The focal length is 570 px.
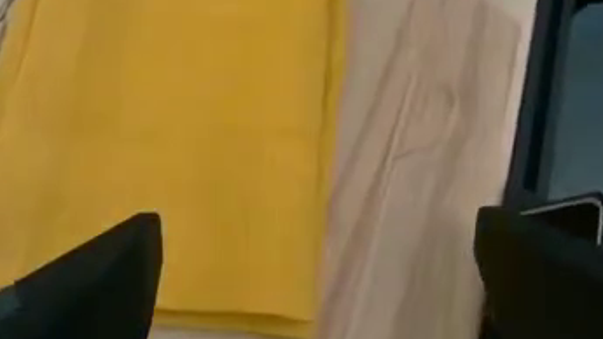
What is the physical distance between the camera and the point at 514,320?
0.315ft

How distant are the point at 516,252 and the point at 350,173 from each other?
12.8cm

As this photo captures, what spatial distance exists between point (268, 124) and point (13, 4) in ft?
0.328

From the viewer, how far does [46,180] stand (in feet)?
0.580

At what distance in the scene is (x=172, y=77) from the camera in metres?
0.196

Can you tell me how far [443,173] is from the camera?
9.16 inches

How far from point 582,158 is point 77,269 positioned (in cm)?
24.4

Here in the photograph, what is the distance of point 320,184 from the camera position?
0.210 metres

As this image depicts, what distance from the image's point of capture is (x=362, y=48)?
0.778ft

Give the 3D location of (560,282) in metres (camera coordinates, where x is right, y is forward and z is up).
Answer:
(0.037, 0.083, -0.016)

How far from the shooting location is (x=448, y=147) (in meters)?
0.237

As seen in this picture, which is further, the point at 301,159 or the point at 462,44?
the point at 462,44

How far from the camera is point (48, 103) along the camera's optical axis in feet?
0.596

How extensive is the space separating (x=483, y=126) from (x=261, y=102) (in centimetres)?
10.1

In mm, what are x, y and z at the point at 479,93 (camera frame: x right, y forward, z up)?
(78, 250, 34)

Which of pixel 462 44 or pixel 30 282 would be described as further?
pixel 462 44

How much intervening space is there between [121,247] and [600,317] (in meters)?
0.067

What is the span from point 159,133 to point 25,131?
1.70 inches

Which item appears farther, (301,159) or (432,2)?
(432,2)

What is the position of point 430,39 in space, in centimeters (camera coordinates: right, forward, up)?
(5.7, 25.0, 5.8)

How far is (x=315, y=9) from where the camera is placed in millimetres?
223

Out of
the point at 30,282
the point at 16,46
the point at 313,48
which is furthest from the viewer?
the point at 313,48

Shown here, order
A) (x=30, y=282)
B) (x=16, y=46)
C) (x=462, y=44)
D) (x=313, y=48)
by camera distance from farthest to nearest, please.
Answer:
(x=462, y=44), (x=313, y=48), (x=16, y=46), (x=30, y=282)
